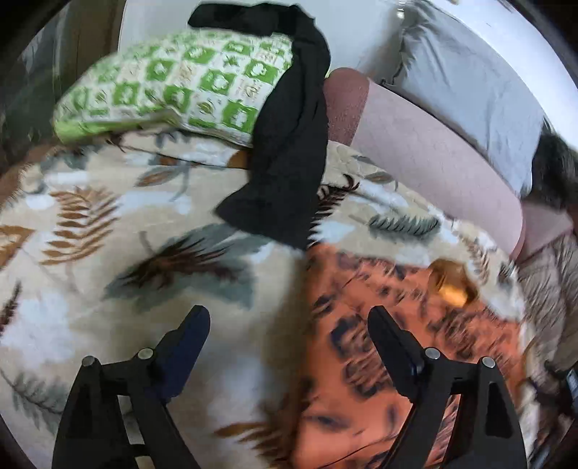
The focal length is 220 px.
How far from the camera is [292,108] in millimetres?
255

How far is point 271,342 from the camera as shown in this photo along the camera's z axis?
7.15 inches

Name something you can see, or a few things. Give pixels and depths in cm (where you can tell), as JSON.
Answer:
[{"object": "green checked pillow", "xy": [173, 83], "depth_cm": 20.7}, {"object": "pink cushion", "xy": [434, 166], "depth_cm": 37.9}, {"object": "leaf-patterned blanket", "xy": [108, 224], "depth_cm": 19.7}, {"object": "black garment", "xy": [289, 152], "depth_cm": 27.4}, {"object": "grey pillow", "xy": [470, 90]}]

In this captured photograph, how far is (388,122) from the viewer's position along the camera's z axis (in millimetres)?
362

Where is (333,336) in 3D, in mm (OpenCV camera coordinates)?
(38, 73, 171)

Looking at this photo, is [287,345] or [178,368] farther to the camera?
[287,345]

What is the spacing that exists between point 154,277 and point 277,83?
28.0 cm

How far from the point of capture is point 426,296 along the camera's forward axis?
25.1 centimetres

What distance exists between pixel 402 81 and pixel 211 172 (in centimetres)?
49.4

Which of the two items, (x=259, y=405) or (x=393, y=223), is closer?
(x=259, y=405)

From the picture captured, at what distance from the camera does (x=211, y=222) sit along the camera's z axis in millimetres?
242

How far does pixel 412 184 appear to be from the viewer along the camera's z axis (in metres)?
0.40

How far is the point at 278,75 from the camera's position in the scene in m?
0.24

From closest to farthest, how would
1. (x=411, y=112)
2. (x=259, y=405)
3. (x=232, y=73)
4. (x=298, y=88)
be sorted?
(x=259, y=405)
(x=232, y=73)
(x=298, y=88)
(x=411, y=112)

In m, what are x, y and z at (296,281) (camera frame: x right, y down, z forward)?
(0.008, 0.036, 0.231)

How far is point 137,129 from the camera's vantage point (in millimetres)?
265

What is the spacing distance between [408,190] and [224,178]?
352mm

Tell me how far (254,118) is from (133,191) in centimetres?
18.7
